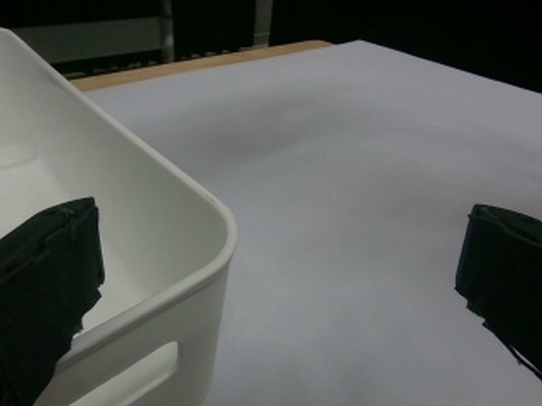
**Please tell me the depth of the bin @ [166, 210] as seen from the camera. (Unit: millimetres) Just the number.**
140

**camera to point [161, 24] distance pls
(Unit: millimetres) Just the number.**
1421

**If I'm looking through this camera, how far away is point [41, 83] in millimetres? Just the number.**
205

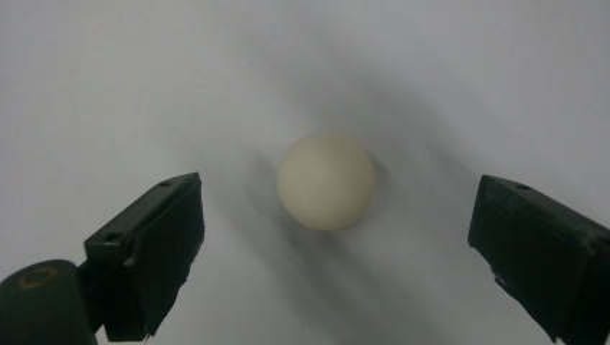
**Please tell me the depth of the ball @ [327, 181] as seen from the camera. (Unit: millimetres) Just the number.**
117

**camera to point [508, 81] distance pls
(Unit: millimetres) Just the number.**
162

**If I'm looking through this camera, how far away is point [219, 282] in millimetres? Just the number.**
146

